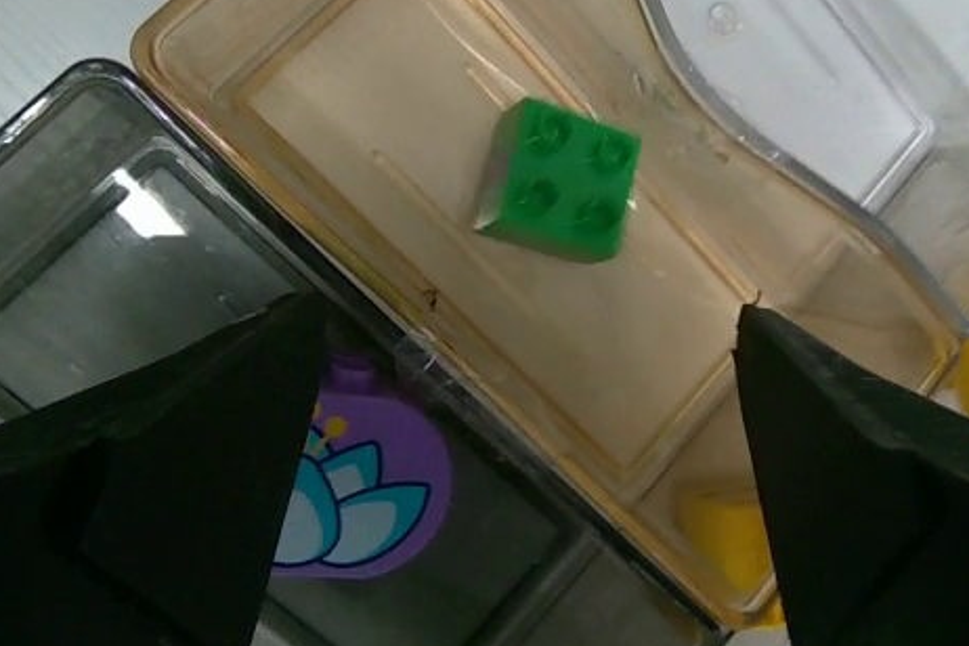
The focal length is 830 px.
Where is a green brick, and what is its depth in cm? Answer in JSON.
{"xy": [554, 189], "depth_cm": 19.2}
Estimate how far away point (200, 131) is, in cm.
13.1
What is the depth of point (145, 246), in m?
0.19
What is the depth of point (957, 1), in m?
0.26
